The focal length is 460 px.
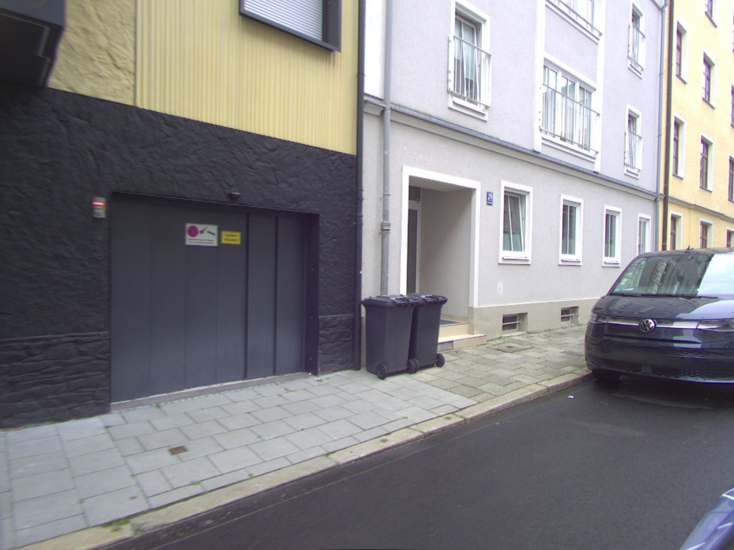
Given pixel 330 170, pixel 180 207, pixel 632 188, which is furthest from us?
pixel 632 188

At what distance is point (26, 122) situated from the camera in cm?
409

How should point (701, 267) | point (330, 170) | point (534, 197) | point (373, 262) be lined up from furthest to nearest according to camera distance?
point (534, 197)
point (701, 267)
point (373, 262)
point (330, 170)

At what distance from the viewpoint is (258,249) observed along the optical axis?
6.01 meters

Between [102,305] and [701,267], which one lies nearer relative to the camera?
[102,305]

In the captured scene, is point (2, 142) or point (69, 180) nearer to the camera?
point (2, 142)

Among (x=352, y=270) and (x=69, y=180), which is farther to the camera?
(x=352, y=270)

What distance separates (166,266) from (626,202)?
40.8 feet

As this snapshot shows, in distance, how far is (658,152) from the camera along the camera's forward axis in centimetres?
1441

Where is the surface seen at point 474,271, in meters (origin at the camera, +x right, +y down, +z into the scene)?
(2.02, -0.07, 8.54)

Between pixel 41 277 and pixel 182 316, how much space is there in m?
1.49

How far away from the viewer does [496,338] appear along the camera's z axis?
880cm

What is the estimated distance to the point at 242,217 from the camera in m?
5.90

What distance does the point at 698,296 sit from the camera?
18.4 feet

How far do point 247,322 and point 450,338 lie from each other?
3.60 meters

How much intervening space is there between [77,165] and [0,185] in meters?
0.62

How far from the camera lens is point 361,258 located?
645cm

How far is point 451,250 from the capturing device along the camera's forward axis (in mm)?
8972

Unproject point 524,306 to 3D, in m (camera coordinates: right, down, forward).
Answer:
(3.30, 0.63, 9.51)

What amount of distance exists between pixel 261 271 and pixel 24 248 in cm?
256

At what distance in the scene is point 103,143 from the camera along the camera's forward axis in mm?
4508

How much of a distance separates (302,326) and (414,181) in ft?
11.1

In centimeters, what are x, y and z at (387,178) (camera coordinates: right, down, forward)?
(31, -139, 678)
